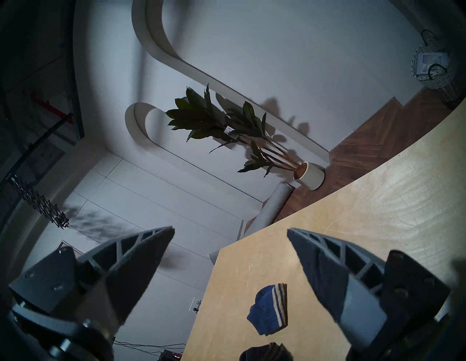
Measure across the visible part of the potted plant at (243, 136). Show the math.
Physical size ≈ 147.0 cm
Edge pixels: (177, 98), (321, 182)
Apparent size = √((321 − 177)² + (182 − 98)²) = 167 px
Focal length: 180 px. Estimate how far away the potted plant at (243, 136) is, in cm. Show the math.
Distance from the camera = focal length × physical size ÷ apparent size = 180 × 147.0 ÷ 167 = 158.4 cm
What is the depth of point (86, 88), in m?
1.839
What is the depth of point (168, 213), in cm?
254.3
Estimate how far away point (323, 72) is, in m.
1.290
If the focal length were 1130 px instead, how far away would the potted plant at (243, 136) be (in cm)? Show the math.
Distance from the camera = focal length × physical size ÷ apparent size = 1130 × 147.0 ÷ 167 = 994.7 cm
